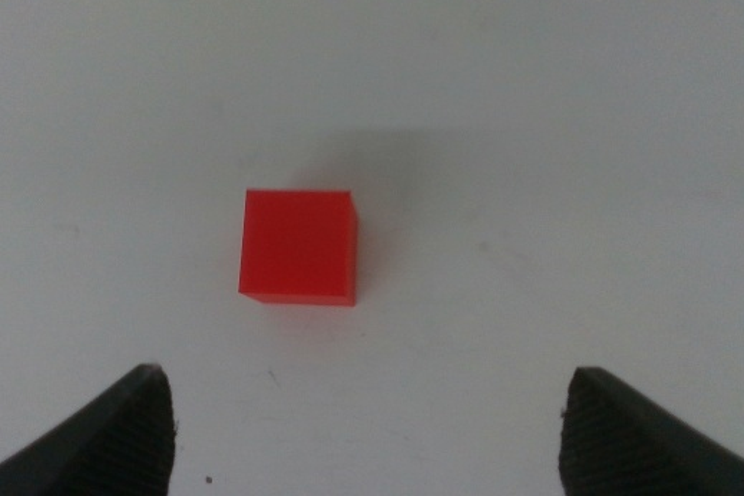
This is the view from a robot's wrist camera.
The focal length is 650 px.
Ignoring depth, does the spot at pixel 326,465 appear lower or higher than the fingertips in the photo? lower
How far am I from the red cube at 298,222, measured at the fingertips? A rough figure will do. 18 centimetres
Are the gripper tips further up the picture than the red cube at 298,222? no
